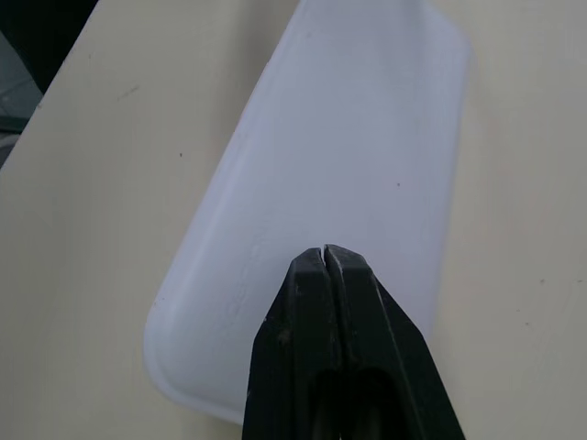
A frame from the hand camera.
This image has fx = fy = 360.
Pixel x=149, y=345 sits 8.8 cm from the camera.
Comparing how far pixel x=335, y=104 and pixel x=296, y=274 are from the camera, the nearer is pixel x=296, y=274.
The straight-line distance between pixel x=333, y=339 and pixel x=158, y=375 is 4.9 cm.
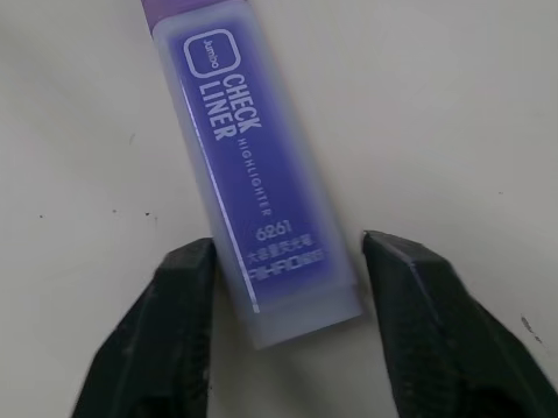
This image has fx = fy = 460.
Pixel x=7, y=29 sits 13.3 cm from the camera.
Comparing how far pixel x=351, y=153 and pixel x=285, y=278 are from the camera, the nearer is pixel x=285, y=278.
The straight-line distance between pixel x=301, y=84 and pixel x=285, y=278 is 5.8 cm.
